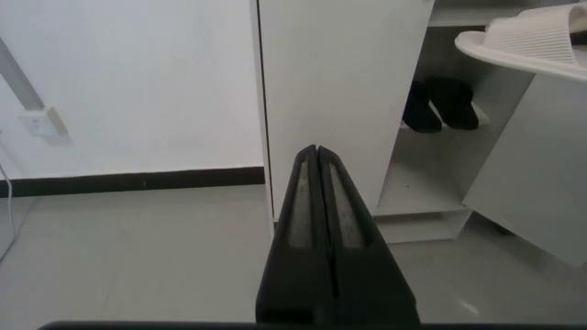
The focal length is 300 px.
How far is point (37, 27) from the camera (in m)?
0.61
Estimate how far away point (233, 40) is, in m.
0.66
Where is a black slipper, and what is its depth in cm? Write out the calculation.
Pixel: (449, 91)
Opposite edges: (436, 107), (472, 100)
Size in pixels = sqrt((472 - 436)**2 + (107 - 100)**2) = 37 px
Real size ~ 8.0 cm
Distance = focal length * real size / size in pixels = 300 * 8.0 / 37 = 64.9 cm
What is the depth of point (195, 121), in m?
0.78
